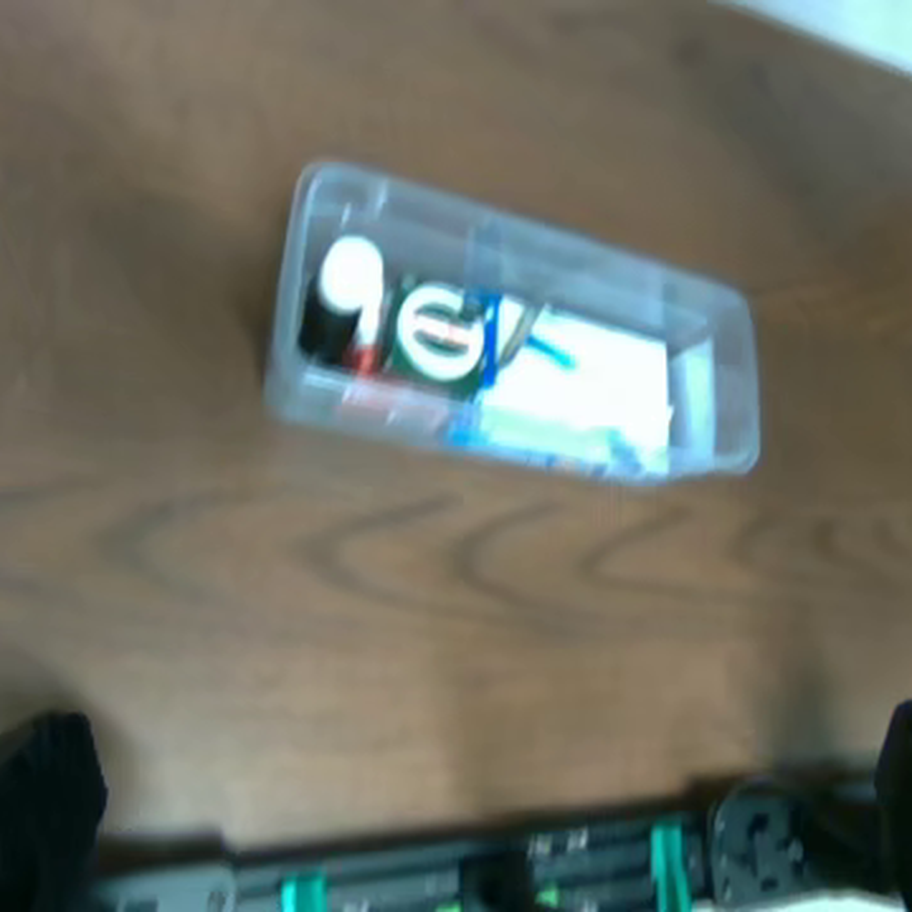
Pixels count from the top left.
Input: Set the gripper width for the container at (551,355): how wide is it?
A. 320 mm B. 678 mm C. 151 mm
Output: C
